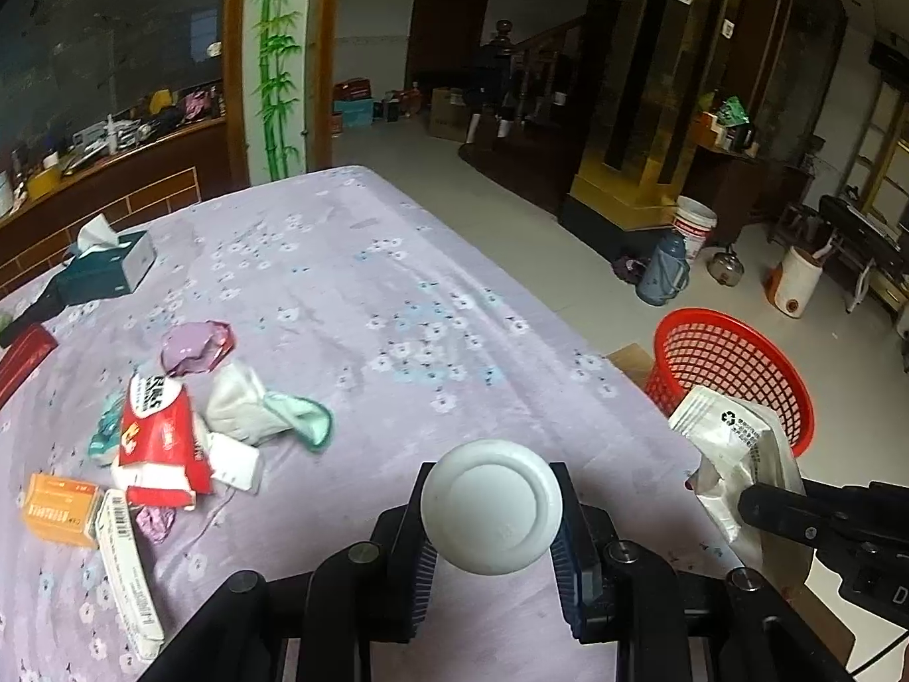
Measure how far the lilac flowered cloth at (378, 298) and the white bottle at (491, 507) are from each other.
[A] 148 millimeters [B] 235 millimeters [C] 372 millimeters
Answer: C
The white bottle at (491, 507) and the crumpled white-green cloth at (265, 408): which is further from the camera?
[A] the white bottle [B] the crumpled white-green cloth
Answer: B
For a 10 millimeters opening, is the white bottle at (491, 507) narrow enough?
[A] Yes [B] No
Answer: B
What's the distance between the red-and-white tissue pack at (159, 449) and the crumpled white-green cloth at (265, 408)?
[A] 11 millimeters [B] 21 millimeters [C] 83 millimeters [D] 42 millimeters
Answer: C
